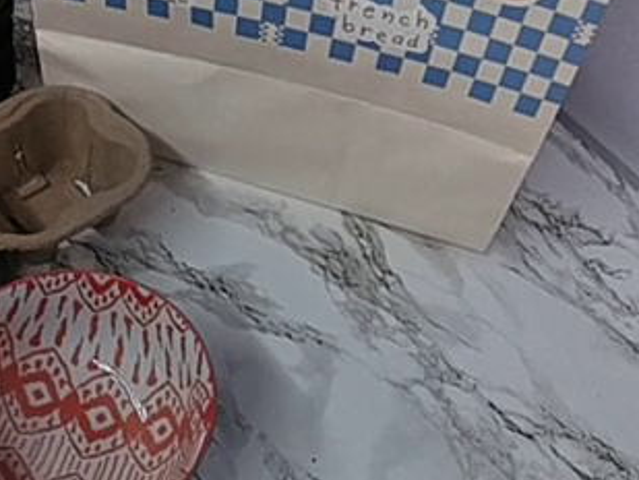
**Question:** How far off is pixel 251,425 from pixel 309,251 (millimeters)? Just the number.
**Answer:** 110

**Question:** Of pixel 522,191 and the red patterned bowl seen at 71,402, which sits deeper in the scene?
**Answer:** pixel 522,191

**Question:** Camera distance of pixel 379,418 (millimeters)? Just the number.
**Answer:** 336

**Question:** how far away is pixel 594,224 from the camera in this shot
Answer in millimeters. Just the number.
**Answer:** 453

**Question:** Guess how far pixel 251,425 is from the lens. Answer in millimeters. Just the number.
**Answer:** 322

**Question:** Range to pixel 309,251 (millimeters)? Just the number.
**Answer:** 394

